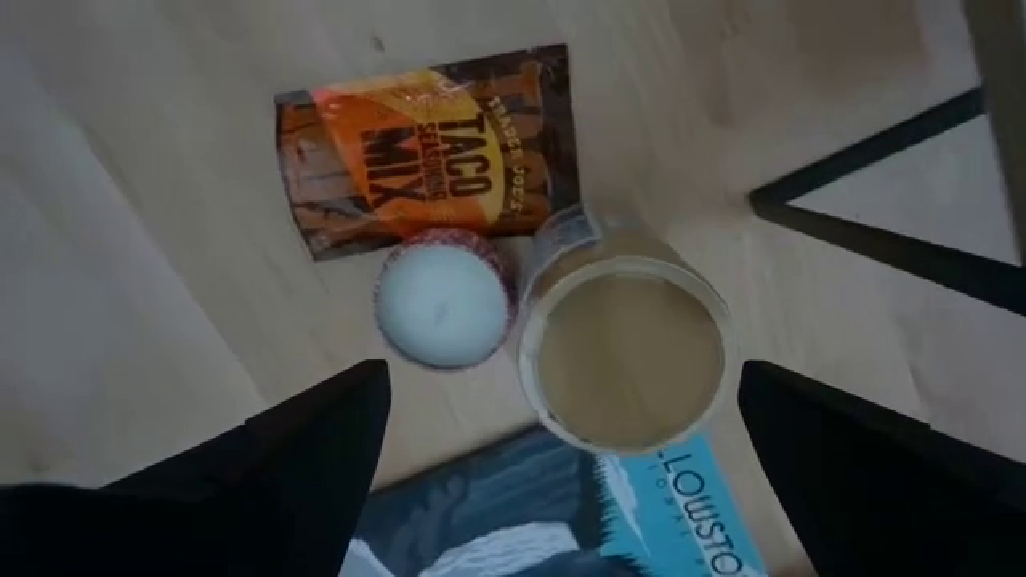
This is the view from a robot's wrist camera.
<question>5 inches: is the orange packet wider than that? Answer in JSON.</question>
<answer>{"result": false}</answer>
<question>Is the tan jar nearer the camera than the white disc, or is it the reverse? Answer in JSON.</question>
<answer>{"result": "tan jar"}</answer>
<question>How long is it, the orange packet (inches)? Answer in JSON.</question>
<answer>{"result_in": 4.9}</answer>
